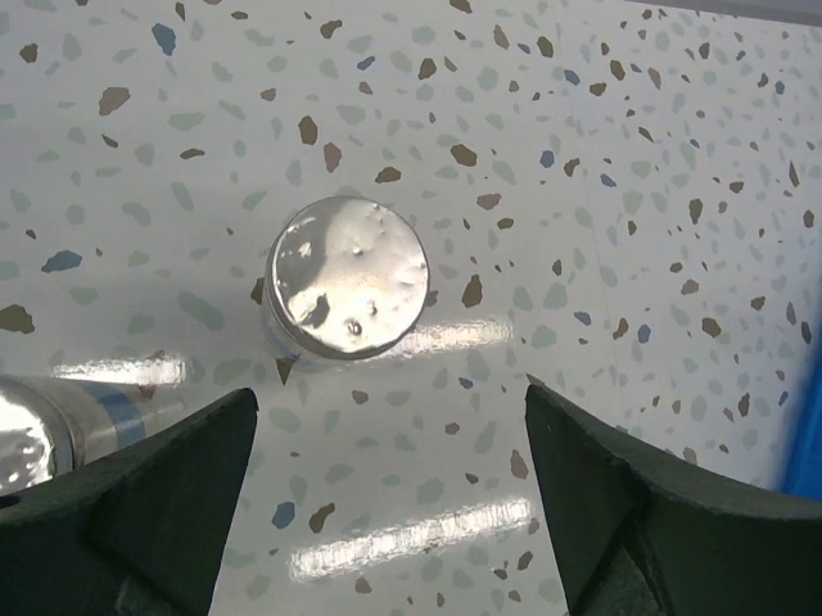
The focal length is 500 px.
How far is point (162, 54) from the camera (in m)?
0.311
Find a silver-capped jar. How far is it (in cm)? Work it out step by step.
Position in the image: (347, 270)
Opposite edges: (346, 196), (346, 361)
Size in the image = 361 - 196 = 165 px
Actual size ~ 5.8 cm
Depth = focal length * actual size / size in the image = 500 * 5.8 / 165 = 17.6 cm
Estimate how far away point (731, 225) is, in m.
0.442
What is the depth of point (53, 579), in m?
0.064
